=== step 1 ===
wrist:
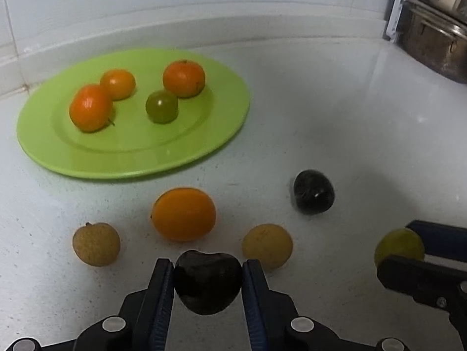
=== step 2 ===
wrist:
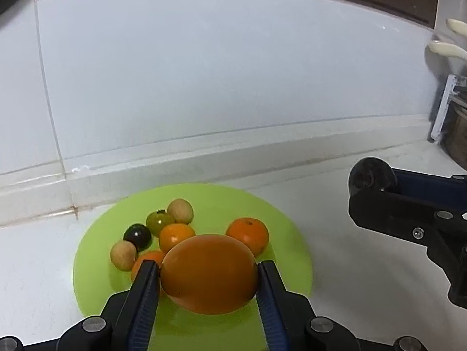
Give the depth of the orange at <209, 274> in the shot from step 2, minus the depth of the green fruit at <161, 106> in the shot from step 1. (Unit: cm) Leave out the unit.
-13.6

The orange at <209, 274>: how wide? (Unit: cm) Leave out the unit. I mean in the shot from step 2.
3.6

